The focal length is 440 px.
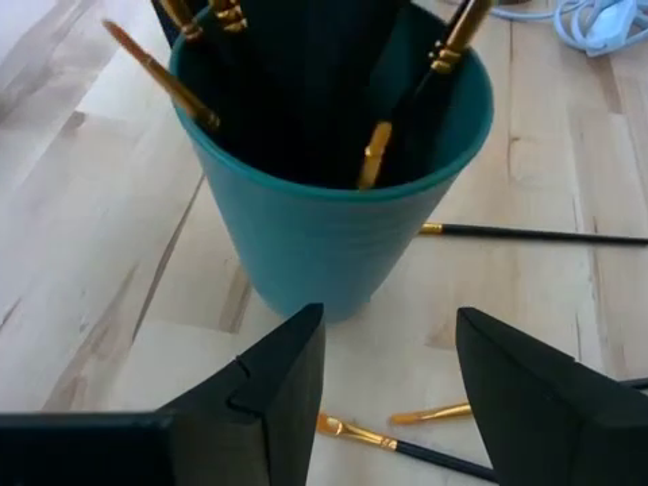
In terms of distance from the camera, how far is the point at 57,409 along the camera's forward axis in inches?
7.14

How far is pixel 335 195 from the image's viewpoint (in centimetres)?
9.6

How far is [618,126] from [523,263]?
0.152 m

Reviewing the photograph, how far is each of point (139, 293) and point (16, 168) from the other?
10.4cm

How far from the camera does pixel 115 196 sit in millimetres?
235

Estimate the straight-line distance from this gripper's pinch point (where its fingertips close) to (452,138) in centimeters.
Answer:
6.0

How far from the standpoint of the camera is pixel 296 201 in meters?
0.098

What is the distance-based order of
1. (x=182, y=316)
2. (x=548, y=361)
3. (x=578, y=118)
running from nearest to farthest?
1. (x=548, y=361)
2. (x=182, y=316)
3. (x=578, y=118)

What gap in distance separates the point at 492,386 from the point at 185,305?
0.517 ft

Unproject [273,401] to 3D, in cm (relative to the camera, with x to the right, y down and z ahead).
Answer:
(-0.7, 2.3, 6.3)

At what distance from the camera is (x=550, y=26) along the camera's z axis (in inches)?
13.79

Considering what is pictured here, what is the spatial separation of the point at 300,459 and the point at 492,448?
1.48 inches

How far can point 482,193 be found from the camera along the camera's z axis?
0.837 ft

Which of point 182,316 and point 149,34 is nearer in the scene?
point 182,316

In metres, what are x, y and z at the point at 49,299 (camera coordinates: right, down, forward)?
(-0.124, 0.026, 0.205)

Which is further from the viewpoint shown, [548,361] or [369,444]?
[369,444]

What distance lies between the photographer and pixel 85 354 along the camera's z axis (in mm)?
193

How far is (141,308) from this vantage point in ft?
0.675

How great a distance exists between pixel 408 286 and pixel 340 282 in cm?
8.9

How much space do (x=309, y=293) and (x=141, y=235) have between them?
4.59 inches

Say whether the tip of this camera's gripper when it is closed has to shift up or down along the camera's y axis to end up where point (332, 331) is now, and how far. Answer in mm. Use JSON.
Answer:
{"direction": "down", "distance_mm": 21}

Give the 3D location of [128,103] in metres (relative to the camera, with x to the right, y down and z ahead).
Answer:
(-0.117, -0.084, 0.270)

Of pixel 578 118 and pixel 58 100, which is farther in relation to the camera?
pixel 578 118

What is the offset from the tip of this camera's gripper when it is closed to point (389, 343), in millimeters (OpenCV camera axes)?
(14, 27, 96)

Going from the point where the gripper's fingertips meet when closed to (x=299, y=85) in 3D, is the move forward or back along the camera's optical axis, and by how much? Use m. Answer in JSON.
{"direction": "forward", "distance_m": 0.033}

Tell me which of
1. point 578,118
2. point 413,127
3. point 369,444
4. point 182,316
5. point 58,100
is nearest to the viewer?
point 413,127

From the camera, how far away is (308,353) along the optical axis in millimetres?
84
